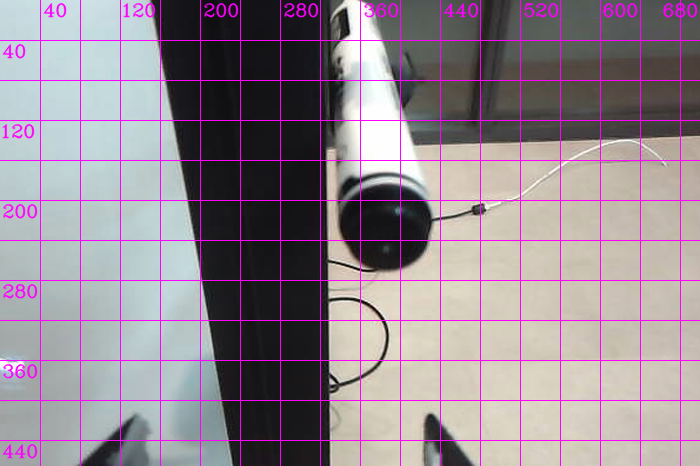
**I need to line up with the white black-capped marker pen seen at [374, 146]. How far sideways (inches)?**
0.6 in right

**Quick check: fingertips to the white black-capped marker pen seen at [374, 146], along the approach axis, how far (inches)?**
1.0 in

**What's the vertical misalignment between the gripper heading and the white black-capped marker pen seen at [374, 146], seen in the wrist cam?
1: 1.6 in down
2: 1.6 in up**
2

